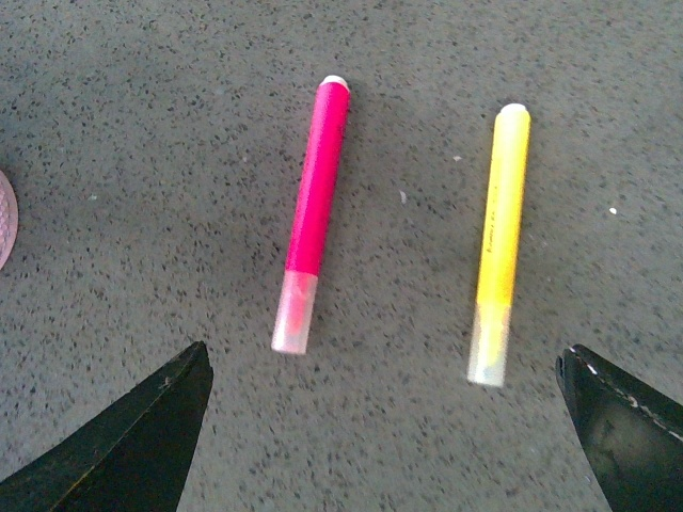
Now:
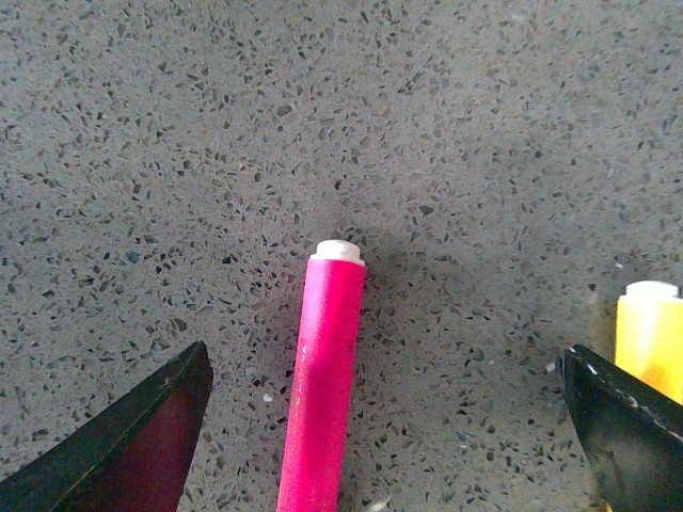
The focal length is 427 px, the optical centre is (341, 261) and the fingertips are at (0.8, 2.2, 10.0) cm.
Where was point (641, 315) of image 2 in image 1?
[505, 124]
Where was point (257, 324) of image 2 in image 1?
[287, 128]
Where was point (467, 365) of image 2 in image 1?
[408, 154]
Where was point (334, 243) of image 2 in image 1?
[335, 77]
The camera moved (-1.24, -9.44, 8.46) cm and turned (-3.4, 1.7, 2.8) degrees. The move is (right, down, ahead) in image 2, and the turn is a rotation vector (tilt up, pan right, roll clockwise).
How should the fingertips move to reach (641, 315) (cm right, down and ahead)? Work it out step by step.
Match in image 1: (505, 124)
Lens distortion: small
Corrected for the turn = (505, 124) rotated by (3.4, -1.7, -2.8) degrees = (486, 89)
Shift in y = 89 - 315 = -226 px
Pixels from centre = 89 - 261 = -172 px
Depth = (focal length * move down - pixels from centre * move ahead) / shift = (427 * (-9.44) - (-172) * 8.46) / (-226) = (-4030.88 - (-1455.12)) / (-226) = -2575.76 / (-226) = 11.4 cm
Right of the camera = (x - centre x) * depth / focal length = (641 - 341) * 11.4 / 427 = 8.0 cm
Down from the camera = (y - centre y) * depth / focal length = (315 - 261) * 11.4 / 427 = 1.4 cm
From the fingertips = (right, down, depth) - fingertips = (8.0, 1.4, 11.4) - (0.8, 2.2, 10.0) = (7.2, -0.8, 1.4) cm
Between the fingers? no
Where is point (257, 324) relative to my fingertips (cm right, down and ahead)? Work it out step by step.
Match in image 1: (287, 128)
Lens distortion: small
Corrected for the turn = (287, 128) rotated by (3.4, -1.7, -2.8) degrees = (266, 102)
Shift in y = 102 - 324 = -222 px
Pixels from centre = 102 - 261 = -159 px
Depth = (focal length * move down - pixels from centre * move ahead) / shift = (427 * (-9.44) - (-159) * 8.46) / (-222) = (-4030.88 - (-1345.14)) / (-222) = -2685.74 / (-222) = 12.1 cm
Right of the camera = (x - centre x) * depth / focal length = (257 - 341) * 12.1 / 427 = -2.4 cm
Down from the camera = (y - centre y) * depth / focal length = (324 - 261) * 12.1 / 427 = 1.8 cm
From the fingertips = (right, down, depth) - fingertips = (-2.4, 1.8, 12.1) - (0.8, 2.2, 10.0) = (-3.2, -0.4, 2.1) cm
Between the fingers? no
